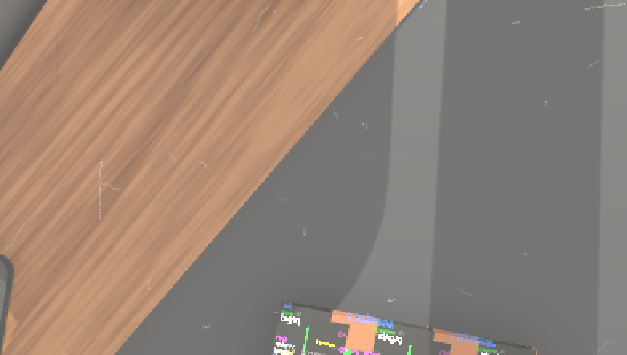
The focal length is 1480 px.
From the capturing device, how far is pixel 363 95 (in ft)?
2.461

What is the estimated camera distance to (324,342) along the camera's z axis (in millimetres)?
747

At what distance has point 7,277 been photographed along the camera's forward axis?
2.461ft

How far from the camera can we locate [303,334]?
29.41 inches

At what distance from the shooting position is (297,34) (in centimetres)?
74.7
